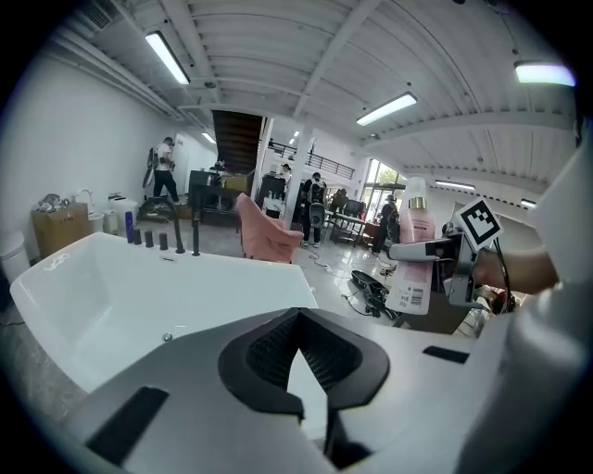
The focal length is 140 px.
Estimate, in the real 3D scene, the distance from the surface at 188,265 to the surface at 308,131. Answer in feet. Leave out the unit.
11.6
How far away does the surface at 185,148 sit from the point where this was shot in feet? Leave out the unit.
11.4
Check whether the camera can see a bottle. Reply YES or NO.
YES
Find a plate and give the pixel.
Not found
